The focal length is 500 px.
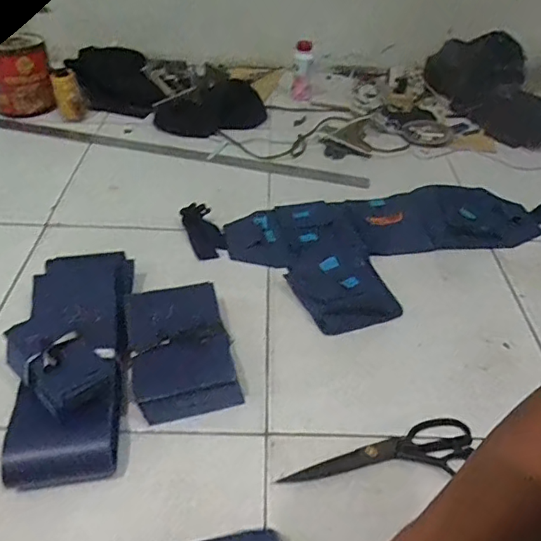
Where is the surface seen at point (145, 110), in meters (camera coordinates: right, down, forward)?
(-0.291, -0.374, 1.176)

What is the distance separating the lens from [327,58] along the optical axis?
58.27 inches

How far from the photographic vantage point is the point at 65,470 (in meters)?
0.546

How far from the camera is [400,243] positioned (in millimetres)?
909

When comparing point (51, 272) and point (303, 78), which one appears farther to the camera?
point (303, 78)

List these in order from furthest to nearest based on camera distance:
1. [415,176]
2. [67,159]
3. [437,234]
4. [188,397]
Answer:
[67,159] → [415,176] → [437,234] → [188,397]

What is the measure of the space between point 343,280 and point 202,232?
254mm

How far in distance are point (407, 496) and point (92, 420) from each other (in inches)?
14.20

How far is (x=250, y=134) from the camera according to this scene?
1.123 meters

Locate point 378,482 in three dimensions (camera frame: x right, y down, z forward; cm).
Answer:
(12.2, 24.1, 57.0)

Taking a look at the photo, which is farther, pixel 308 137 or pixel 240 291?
pixel 308 137

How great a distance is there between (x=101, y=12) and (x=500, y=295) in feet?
4.747

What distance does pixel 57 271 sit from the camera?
29.29 inches

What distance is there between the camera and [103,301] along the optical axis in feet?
2.305

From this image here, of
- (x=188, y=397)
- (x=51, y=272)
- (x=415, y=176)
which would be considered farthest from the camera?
(x=415, y=176)

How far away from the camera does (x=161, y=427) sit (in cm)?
61.0

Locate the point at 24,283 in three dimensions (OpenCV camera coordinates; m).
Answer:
(-0.351, 0.019, 0.718)

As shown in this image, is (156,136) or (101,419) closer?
(101,419)

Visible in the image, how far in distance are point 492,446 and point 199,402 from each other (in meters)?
0.389

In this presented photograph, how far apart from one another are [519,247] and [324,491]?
57.9 centimetres

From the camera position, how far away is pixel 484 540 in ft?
0.992

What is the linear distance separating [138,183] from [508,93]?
0.904 m

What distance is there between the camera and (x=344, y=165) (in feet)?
3.553
